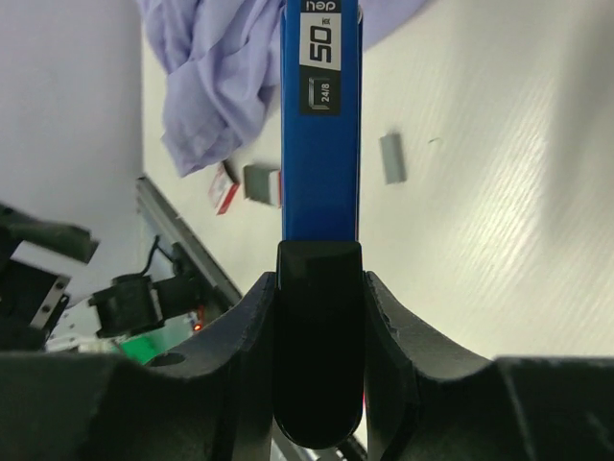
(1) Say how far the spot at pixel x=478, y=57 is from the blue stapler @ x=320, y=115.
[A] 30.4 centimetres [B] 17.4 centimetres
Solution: B
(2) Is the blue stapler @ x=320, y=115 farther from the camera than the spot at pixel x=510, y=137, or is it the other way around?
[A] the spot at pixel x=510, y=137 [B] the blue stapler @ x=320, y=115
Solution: A
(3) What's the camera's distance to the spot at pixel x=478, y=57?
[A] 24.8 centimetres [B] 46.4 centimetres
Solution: A
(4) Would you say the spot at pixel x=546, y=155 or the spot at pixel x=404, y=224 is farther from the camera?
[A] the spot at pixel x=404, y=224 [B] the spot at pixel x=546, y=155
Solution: A
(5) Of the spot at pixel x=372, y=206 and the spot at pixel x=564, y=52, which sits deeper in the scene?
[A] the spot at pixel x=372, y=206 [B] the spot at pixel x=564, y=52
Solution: A
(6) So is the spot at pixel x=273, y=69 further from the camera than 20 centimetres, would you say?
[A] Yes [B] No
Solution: A
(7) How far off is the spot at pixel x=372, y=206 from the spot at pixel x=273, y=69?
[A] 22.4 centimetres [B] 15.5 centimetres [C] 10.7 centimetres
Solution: B
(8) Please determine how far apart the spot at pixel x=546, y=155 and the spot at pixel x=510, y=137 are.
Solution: 2.3 centimetres.
